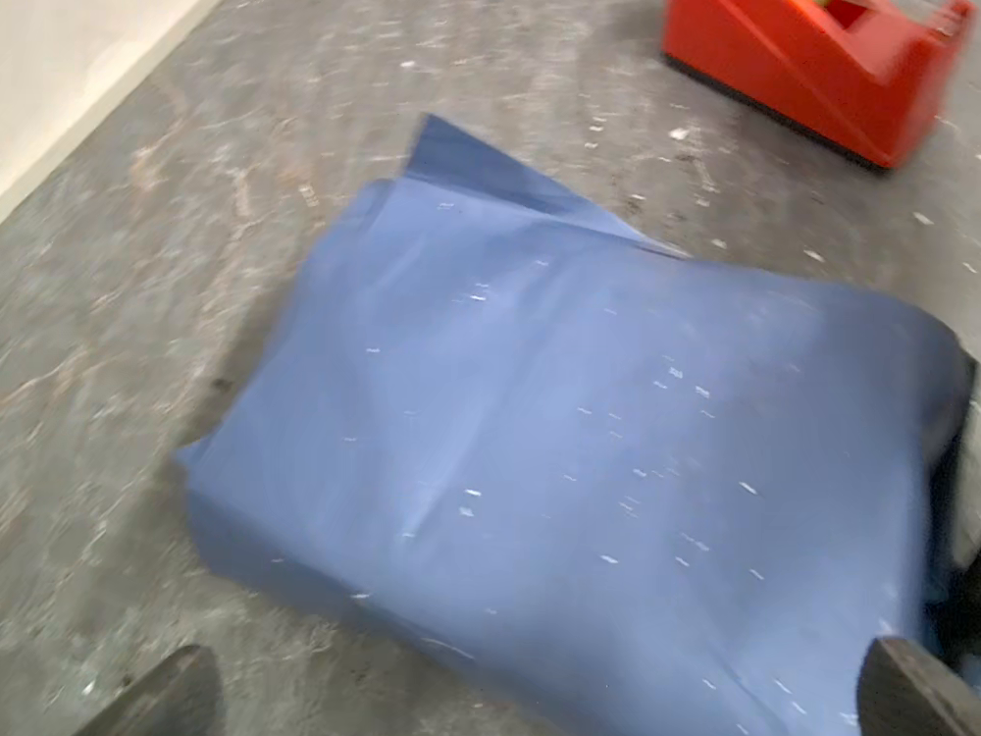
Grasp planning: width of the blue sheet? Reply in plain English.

My estimate is 0.139 meters.

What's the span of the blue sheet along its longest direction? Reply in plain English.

It comes to about 0.200 meters.

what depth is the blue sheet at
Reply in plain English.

That's 0.184 meters.

